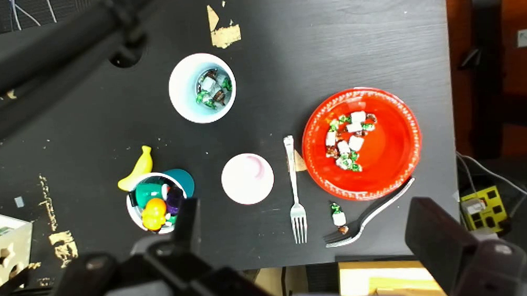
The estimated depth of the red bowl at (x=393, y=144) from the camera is 63 cm.
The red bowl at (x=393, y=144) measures 18 cm across.
